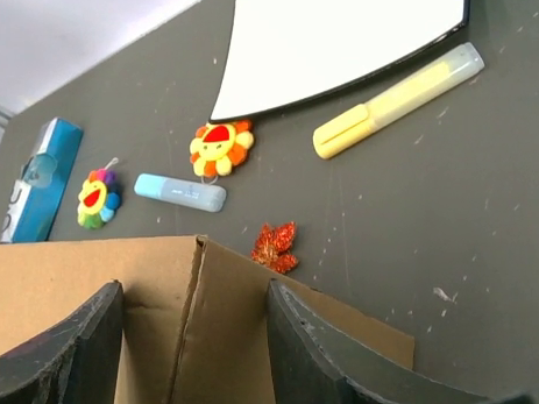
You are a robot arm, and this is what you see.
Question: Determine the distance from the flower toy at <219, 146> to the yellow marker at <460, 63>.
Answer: 192 millimeters

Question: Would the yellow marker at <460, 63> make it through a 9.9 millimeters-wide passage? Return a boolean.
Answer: false

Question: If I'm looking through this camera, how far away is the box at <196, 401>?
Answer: 128 millimeters

